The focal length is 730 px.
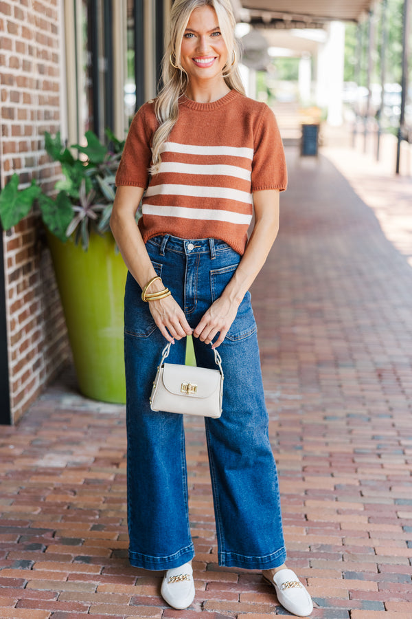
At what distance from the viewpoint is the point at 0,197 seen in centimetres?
339

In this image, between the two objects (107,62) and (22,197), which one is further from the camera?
(107,62)

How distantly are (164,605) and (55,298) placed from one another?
242cm

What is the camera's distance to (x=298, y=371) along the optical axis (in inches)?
178

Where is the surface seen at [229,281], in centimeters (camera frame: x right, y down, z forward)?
(7, -8, 202)

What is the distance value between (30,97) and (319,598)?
2.77 metres

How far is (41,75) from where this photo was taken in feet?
12.8

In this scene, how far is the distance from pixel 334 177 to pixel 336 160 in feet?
14.7

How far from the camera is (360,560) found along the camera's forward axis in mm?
2500

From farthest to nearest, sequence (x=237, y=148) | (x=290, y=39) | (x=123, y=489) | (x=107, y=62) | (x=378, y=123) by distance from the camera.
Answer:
(x=290, y=39), (x=378, y=123), (x=107, y=62), (x=123, y=489), (x=237, y=148)

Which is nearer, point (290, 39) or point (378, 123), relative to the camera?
point (378, 123)

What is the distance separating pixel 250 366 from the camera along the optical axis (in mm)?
2119

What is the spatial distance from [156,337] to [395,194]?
445 inches

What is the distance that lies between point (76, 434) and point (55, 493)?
0.61m

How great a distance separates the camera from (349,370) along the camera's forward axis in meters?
4.55

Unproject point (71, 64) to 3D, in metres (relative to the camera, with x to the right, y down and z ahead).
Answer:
(-0.87, -1.59, 4.71)

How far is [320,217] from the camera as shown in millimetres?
10609

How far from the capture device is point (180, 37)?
6.34 feet

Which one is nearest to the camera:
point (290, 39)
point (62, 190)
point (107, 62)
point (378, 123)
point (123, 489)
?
point (123, 489)

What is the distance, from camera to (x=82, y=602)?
2.25 m

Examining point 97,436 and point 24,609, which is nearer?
point 24,609

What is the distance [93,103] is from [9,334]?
304 cm

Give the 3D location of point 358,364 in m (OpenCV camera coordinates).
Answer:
(0.98, 0.35, 4.66)
